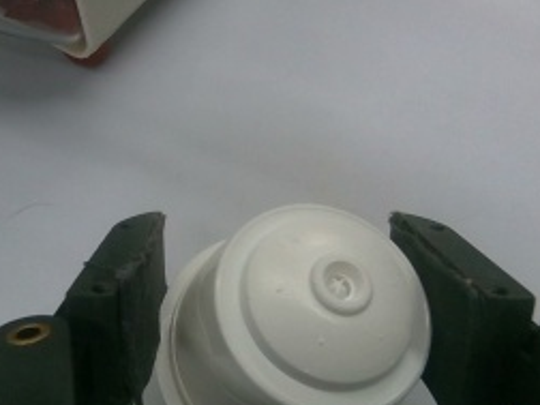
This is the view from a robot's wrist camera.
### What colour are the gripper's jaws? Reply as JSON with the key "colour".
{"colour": "dark green"}

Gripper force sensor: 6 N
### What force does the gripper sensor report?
6 N

### what is distance between the spot at column 298, row 326 and the surface at column 183, row 215
Round it.
Approx. 8 centimetres

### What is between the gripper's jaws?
A round, domed object is between the jaws.

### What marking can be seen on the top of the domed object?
It has a small raised ring with a rough mark in its centre.

